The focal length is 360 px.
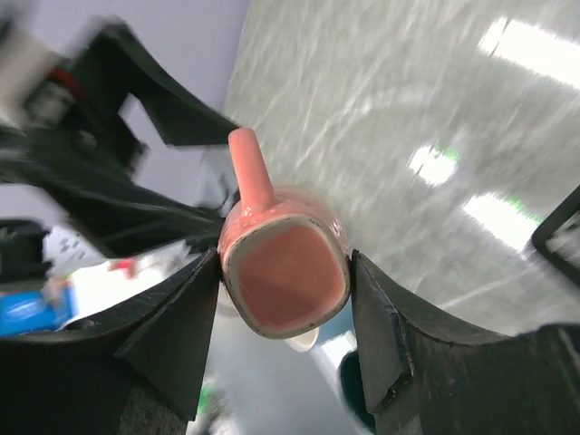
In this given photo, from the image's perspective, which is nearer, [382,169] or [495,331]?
[495,331]

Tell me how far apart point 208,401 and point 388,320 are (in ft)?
3.475

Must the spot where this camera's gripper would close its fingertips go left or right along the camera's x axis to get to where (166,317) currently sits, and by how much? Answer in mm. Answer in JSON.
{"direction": "left", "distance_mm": 27}

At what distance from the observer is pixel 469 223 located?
0.355 m

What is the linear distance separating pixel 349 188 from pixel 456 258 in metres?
0.173

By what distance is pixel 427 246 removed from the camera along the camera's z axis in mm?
396

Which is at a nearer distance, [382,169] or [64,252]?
[382,169]

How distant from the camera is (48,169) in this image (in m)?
0.178

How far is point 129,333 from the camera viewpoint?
0.231ft

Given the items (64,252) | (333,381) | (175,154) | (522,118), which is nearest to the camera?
(522,118)

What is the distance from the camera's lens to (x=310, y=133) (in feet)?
1.809

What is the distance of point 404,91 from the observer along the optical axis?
40.7 centimetres

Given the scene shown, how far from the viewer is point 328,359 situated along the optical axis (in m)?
0.545

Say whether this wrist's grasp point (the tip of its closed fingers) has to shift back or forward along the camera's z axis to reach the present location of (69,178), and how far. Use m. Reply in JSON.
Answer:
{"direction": "forward", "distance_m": 0.036}

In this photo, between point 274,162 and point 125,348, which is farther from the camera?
point 274,162

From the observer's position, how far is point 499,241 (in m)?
0.333

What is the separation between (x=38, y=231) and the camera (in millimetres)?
485

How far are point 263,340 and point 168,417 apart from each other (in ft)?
2.137

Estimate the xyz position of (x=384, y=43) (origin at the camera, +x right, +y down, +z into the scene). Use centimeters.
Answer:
(10.6, -20.8, 42.6)

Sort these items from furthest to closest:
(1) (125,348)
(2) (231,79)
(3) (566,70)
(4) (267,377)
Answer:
(2) (231,79), (4) (267,377), (3) (566,70), (1) (125,348)

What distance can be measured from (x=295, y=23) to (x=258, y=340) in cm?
58.7

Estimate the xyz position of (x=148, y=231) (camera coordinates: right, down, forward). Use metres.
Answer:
(-0.096, 0.010, 0.229)

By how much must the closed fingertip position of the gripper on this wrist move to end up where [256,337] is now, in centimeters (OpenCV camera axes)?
(-7.8, 23.2, 58.1)

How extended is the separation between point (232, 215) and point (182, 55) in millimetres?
663

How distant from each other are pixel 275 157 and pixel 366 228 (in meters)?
0.245

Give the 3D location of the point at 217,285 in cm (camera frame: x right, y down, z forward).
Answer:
(-3.1, 2.8, 13.9)

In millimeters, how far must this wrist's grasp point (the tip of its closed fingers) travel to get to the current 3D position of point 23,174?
137
